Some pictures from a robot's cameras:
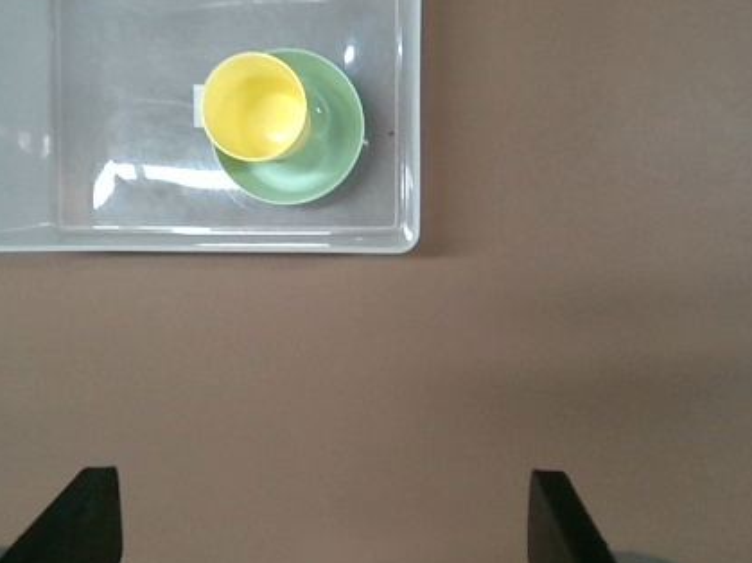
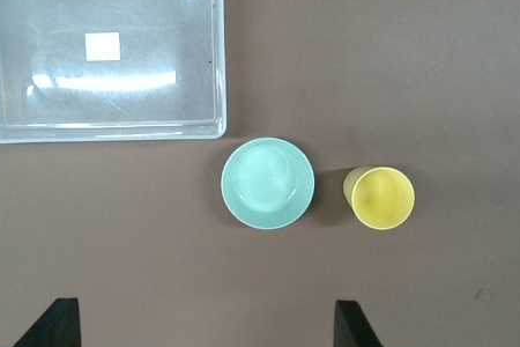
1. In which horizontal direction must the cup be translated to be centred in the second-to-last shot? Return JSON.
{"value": "right"}
